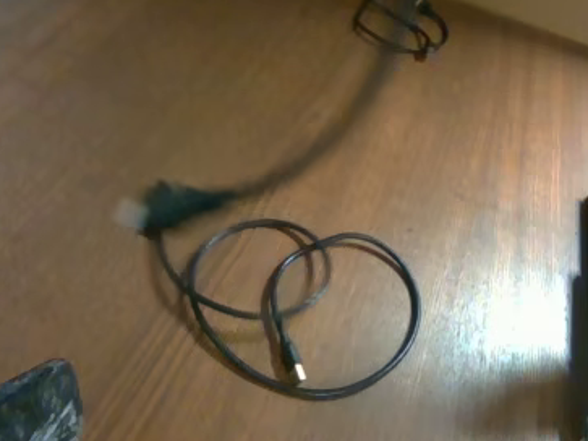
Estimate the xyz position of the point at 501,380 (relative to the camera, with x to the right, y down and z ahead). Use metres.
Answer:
(0.175, 0.134, 0.430)

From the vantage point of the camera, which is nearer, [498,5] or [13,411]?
[13,411]

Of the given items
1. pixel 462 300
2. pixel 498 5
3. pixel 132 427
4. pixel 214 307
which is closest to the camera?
pixel 132 427

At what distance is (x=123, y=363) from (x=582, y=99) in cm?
66.4

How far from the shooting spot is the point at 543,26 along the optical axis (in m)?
0.796

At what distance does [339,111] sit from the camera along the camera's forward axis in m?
0.613

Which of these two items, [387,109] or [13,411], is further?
[387,109]

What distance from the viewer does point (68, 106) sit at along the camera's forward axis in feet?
1.850

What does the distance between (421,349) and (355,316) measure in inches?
2.45

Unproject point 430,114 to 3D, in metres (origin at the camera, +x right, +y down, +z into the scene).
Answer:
(0.168, -0.130, 0.632)

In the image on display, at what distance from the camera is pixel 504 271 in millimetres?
500

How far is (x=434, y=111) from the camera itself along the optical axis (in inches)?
25.04

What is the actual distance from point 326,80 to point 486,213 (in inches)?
10.04

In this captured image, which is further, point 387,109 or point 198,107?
point 387,109

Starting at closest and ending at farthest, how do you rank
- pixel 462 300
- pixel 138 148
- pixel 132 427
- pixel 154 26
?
pixel 132 427 → pixel 462 300 → pixel 138 148 → pixel 154 26

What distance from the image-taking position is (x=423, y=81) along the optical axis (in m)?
0.671

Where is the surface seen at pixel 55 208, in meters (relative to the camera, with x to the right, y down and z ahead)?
(-0.210, -0.011, 0.486)

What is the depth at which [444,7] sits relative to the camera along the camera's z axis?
2.618ft

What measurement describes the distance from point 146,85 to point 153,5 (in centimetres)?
16.1

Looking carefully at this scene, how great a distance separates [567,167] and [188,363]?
0.484m

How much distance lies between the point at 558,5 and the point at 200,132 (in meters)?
0.594

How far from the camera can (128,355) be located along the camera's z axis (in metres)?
0.412

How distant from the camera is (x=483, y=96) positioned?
0.668m
